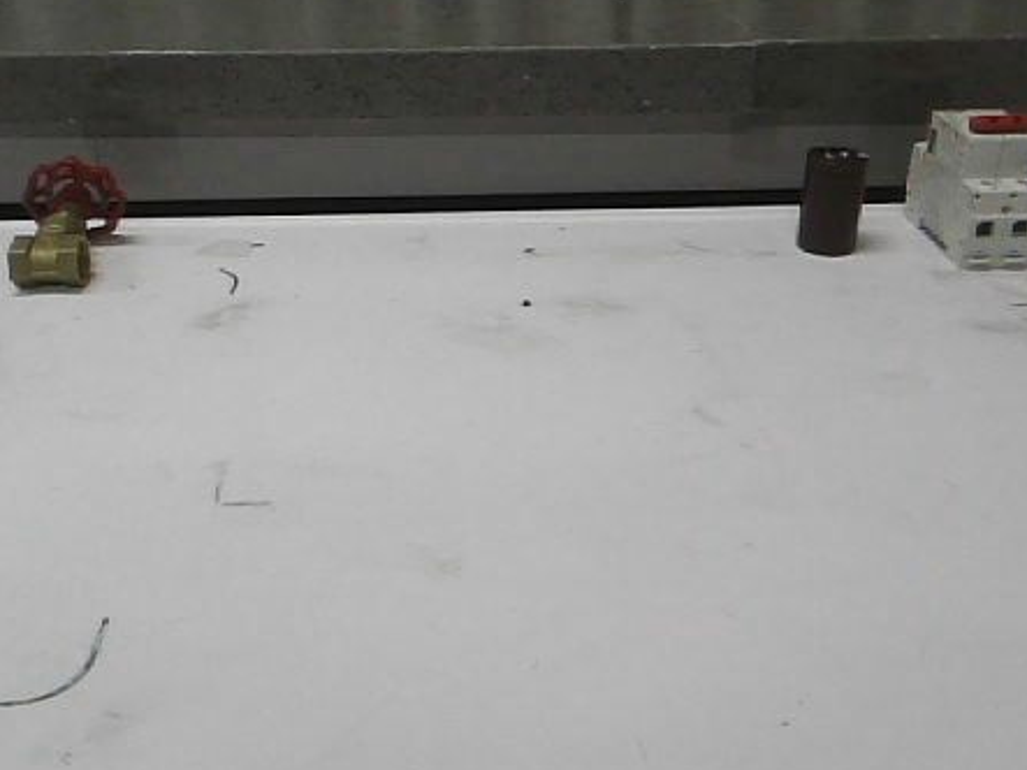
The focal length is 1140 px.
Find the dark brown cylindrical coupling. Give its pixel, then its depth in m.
(831, 202), 0.577 m
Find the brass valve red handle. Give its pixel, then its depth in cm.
(68, 193), 60.0 cm
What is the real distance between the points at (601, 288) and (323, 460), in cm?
19.3
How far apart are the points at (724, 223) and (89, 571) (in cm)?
40.0
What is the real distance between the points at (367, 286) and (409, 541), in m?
0.21
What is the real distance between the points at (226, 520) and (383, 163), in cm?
31.1
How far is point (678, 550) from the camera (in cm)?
37.6
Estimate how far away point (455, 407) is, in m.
0.47
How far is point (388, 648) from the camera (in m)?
0.34
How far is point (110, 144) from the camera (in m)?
0.65
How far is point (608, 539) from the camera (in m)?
0.38
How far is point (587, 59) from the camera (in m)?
0.62
